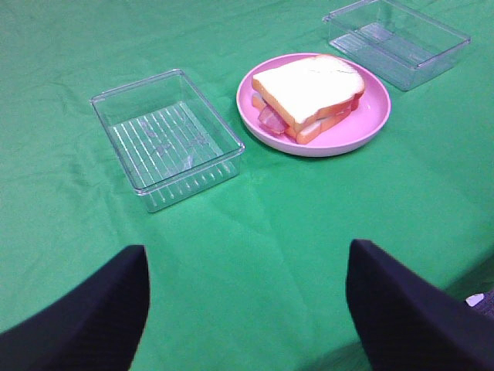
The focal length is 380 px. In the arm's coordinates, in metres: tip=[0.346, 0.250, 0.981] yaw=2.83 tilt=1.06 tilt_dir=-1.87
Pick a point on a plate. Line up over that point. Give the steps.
Plate: at (340, 142)
Where the gripper would land: below the image
Offset right in the image ≈ 0.127 m
Offset up in the image ≈ 0.297 m
Image right, in the arm's axes = (cos(yaw), sin(yaw)) = (cos(2.83), sin(2.83)) = (-0.952, 0.307)
Image up, in the arm's axes = (-sin(yaw), cos(yaw)) = (-0.307, -0.952)
Move = offset right * image right + offset up * image up = 0.127 * (-0.952, 0.307) + 0.297 * (-0.307, -0.952) = (-0.212, -0.244) m
New position = tip + move = (0.346, 0.250) + (-0.212, -0.244) = (0.134, 0.006) m
Distance to move = sqrt((-0.212)^2 + (-0.244)^2) = 0.323 m
Lined up to begin with (within 0.02 m)? 0.323 >= 0.02, so no
